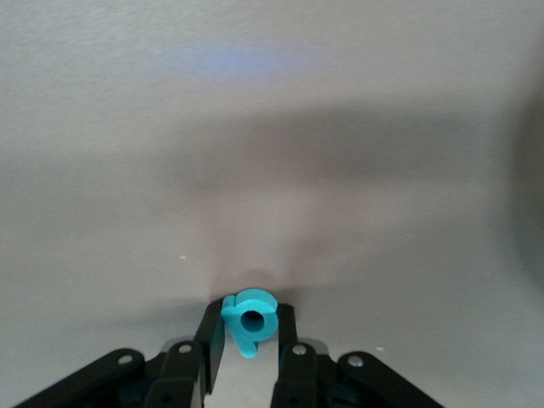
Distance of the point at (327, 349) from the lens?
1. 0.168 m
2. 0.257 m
1. 0.168 m
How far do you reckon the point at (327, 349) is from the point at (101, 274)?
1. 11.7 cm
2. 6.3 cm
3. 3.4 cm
1. 11.7 cm
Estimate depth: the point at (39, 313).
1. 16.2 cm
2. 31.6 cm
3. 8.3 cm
1. 16.2 cm
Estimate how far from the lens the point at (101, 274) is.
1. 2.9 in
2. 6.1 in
2. 6.1 in
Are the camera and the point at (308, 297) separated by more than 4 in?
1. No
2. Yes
2. Yes
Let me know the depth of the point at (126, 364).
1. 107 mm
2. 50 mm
1. 107 mm
